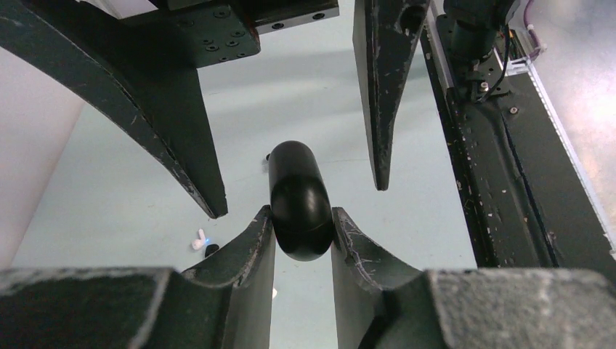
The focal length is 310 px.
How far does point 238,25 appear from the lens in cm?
13.1

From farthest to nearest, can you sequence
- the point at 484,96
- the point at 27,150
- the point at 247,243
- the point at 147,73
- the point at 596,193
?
the point at 27,150 > the point at 484,96 > the point at 596,193 > the point at 147,73 > the point at 247,243

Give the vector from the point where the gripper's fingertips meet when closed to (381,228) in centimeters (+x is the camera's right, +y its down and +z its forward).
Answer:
(9.5, 5.2, 26.2)

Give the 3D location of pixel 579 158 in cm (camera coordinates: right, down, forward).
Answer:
(34.8, -2.2, 40.0)

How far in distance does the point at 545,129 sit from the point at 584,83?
0.354 feet

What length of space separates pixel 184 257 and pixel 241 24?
1.306 ft

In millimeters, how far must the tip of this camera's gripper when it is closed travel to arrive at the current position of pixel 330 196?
301

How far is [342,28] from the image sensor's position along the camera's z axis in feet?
2.02

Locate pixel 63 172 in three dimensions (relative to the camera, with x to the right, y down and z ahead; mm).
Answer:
(-465, -4, 583)

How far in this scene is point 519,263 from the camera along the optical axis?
356mm

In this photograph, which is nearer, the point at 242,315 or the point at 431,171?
the point at 242,315

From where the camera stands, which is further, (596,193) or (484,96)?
(484,96)

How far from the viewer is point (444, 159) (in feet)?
1.44

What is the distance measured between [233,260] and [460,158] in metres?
0.43

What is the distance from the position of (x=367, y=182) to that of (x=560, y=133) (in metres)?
0.27

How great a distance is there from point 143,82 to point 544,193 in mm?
446

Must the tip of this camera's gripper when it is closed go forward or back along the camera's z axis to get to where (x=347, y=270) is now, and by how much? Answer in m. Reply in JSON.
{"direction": "back", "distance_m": 0.060}

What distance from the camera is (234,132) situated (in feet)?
1.78

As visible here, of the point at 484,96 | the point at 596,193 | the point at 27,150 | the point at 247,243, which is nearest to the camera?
the point at 247,243

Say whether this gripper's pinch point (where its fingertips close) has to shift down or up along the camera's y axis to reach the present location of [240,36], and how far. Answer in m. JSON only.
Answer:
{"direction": "up", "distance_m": 0.081}

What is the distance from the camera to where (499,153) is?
42.2 cm

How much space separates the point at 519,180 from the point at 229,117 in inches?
18.15

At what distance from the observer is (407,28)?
98 millimetres

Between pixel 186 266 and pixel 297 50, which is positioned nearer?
pixel 186 266

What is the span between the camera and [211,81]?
62.1cm

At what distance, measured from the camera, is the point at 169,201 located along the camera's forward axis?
1.650 feet

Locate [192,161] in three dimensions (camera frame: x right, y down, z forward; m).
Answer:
(-0.053, -0.006, 0.141)
